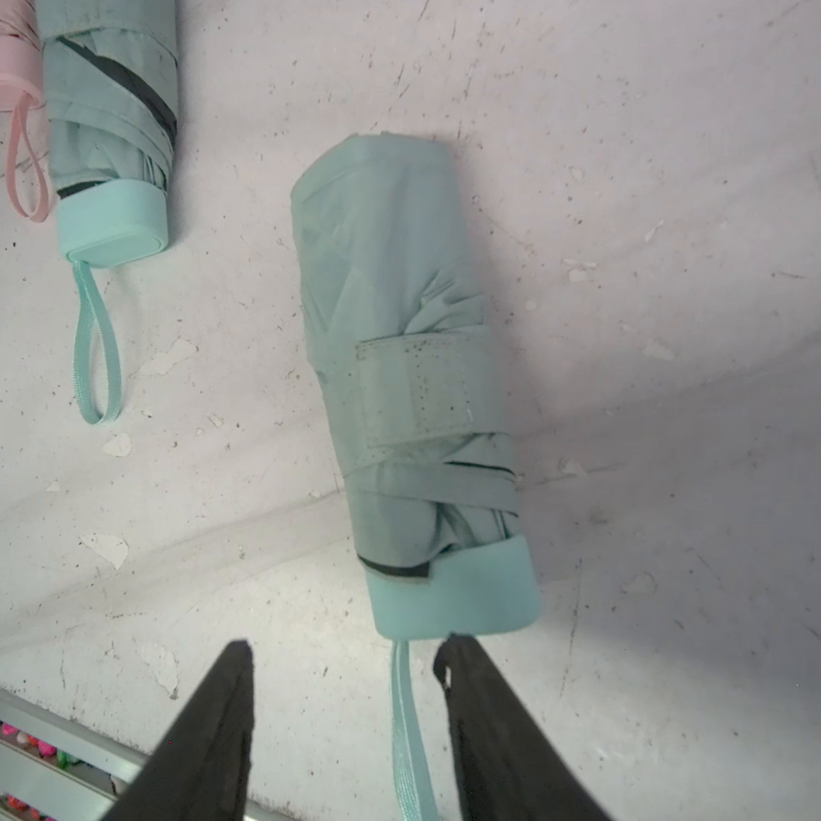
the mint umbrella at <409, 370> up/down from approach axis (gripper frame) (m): up by 0.031
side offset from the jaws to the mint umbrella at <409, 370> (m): right by 0.019
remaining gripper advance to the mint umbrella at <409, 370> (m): 0.074
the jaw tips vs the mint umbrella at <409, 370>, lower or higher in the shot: lower
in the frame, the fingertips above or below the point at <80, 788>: above
